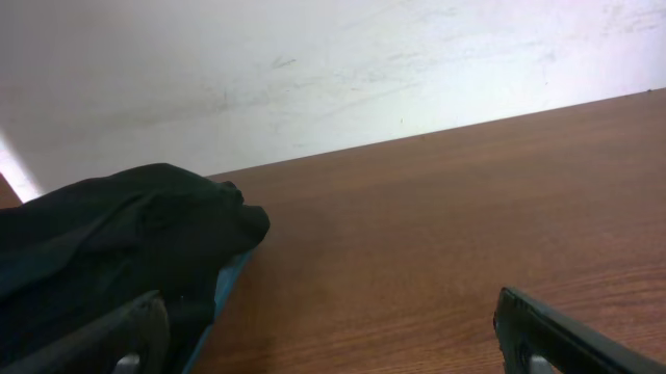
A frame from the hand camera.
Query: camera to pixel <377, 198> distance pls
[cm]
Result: 46.2 centimeters.
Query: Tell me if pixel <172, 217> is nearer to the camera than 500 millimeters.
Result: Yes.
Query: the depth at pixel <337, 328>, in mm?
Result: 293 millimeters.
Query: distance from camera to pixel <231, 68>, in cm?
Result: 55.2 centimeters.
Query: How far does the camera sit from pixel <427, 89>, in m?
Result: 0.597 meters.
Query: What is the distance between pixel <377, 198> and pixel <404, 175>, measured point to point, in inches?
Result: 2.9 inches.
